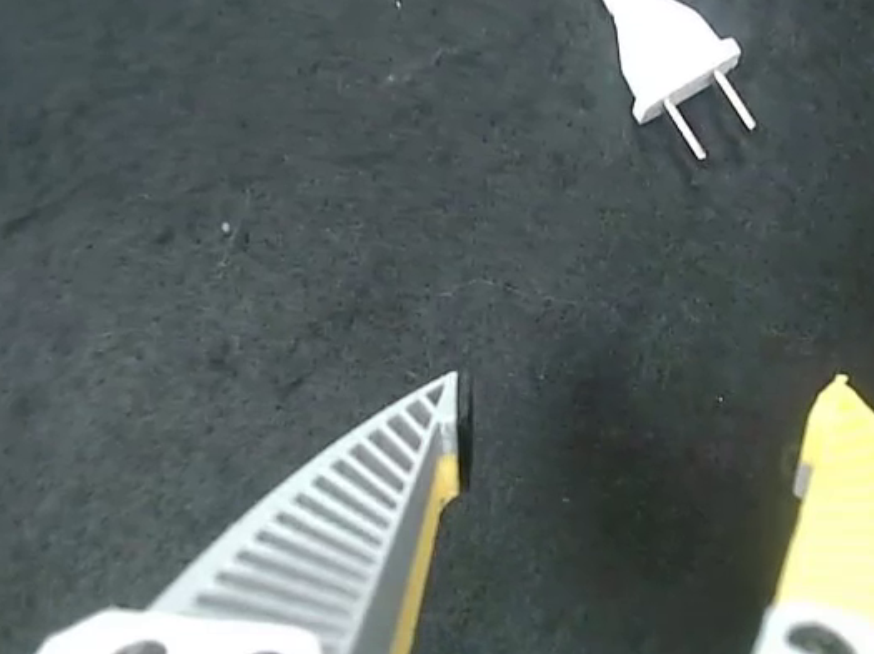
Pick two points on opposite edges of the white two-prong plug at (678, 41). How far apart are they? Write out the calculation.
Real span ~ 2.1 cm
Opposite edges: (619, 60), (713, 30)
Span in the image = sqrt((713 - 619)**2 + (60 - 30)**2) = 99 px
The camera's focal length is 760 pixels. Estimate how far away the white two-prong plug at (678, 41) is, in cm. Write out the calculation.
Depth = focal length * real span / span in the image = 760 * 2.1 / 99 = 16.1 cm
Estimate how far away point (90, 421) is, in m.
0.163
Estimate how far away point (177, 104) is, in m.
0.169
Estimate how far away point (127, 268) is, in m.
0.166
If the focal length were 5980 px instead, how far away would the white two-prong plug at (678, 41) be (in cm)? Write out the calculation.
Depth = focal length * real span / span in the image = 5980 * 2.1 / 99 = 126.8 cm
